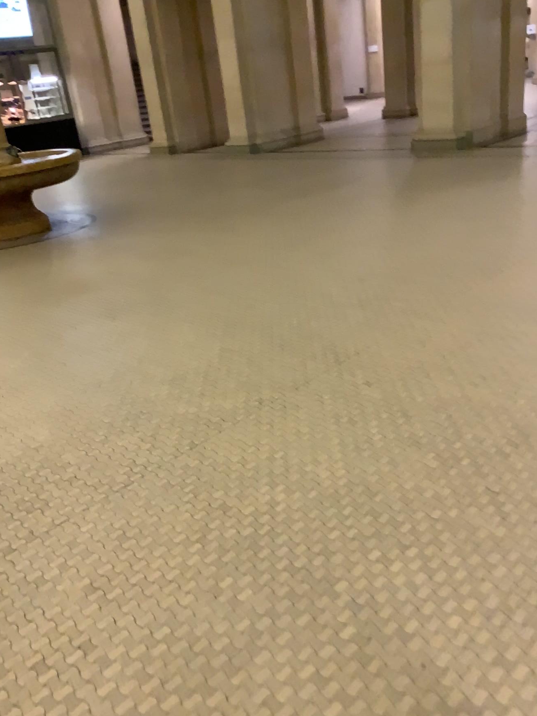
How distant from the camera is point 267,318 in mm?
3922

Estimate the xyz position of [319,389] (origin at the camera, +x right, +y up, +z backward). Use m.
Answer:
(0.23, -0.15, -2.97)

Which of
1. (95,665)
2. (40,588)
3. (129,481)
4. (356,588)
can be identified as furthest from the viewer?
(129,481)

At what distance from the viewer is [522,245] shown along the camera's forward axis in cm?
466

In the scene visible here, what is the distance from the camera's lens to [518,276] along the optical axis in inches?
161

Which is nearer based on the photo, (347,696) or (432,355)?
(347,696)

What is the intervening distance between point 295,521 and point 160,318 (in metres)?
2.32

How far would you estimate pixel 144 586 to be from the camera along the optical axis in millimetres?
1923

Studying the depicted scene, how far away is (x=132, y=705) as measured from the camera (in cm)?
155

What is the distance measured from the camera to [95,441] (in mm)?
2771

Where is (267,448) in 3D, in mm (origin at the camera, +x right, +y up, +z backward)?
(-4, -356, -2557)

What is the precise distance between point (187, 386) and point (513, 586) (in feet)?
6.02

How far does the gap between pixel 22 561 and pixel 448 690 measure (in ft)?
4.48

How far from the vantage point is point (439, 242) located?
4.98 meters

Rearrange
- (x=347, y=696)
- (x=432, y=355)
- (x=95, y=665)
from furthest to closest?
1. (x=432, y=355)
2. (x=95, y=665)
3. (x=347, y=696)

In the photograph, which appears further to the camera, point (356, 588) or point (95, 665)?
point (356, 588)

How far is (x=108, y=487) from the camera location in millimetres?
2435

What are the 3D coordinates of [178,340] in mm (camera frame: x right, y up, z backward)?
(-523, 101, -3769)

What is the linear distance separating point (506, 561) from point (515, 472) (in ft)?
1.46

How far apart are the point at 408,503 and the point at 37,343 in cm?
273

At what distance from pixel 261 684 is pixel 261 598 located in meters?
0.28

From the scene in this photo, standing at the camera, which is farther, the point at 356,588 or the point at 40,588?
the point at 40,588

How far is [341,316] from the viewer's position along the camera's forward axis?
382 cm
